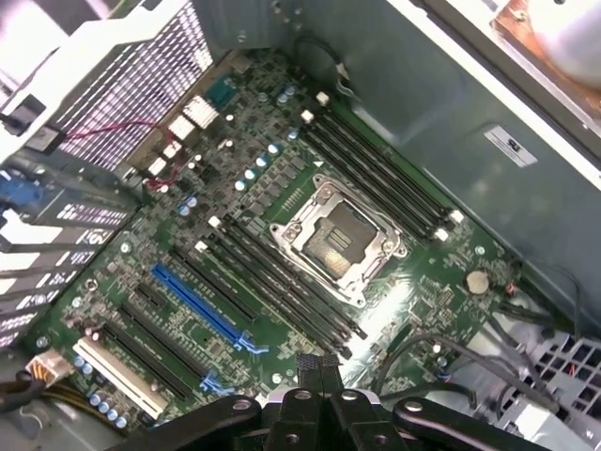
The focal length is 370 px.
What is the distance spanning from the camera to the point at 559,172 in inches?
7.82

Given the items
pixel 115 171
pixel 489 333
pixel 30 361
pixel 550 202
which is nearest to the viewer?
pixel 550 202

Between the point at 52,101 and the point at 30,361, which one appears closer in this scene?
the point at 52,101

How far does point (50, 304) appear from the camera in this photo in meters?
0.30

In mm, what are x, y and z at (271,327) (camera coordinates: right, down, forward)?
(-23, 82, 310)

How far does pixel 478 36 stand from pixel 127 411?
1.156 feet

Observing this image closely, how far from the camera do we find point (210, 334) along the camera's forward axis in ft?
1.01

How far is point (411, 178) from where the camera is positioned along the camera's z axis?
318 mm

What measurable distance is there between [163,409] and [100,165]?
7.55 inches

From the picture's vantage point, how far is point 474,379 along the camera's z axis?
0.33 m

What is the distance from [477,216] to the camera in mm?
317

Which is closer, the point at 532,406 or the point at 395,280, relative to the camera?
the point at 532,406

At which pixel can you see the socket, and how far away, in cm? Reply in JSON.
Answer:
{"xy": [338, 240], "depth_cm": 31.4}

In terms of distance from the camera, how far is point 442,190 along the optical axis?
1.051 ft

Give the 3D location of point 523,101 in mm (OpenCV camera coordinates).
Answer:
(106, -61, 174)

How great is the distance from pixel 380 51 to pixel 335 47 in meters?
0.05

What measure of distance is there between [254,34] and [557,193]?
0.711 ft

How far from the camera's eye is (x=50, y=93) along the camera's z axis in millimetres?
161
